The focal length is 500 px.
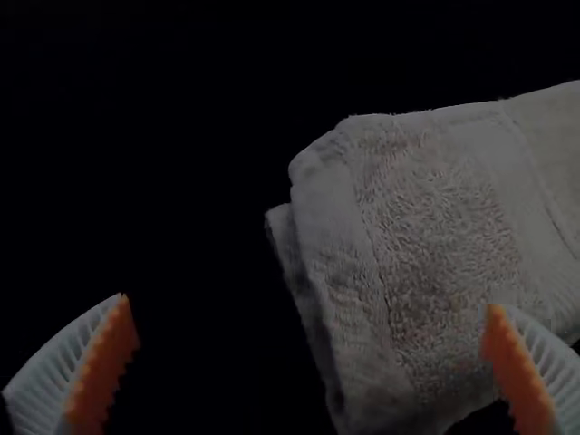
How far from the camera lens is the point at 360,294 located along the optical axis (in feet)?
0.40

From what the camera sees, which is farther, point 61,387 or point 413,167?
point 413,167

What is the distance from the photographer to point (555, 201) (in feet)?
0.47

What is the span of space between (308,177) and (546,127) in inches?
3.54

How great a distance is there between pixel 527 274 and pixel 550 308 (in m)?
0.01

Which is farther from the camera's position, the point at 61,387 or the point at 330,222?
the point at 330,222

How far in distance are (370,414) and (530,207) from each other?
3.05 inches

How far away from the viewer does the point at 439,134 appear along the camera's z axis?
147mm

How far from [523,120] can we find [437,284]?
0.07 metres

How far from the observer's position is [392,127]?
5.76 inches

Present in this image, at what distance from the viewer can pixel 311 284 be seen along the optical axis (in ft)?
0.41

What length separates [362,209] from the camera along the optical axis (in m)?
0.13

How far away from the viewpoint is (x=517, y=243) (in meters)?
0.13

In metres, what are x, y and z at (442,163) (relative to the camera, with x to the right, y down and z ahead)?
(0.038, -0.018, 0.141)

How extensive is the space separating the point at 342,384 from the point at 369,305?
0.068 feet

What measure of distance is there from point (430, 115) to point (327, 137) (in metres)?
0.04

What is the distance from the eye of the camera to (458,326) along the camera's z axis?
0.12 m

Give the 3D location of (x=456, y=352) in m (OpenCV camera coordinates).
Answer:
(0.036, 0.031, 0.118)

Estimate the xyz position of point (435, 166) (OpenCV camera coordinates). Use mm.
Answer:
(35, -17, 140)

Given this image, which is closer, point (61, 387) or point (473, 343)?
point (61, 387)

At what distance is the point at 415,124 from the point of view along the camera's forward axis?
0.15m
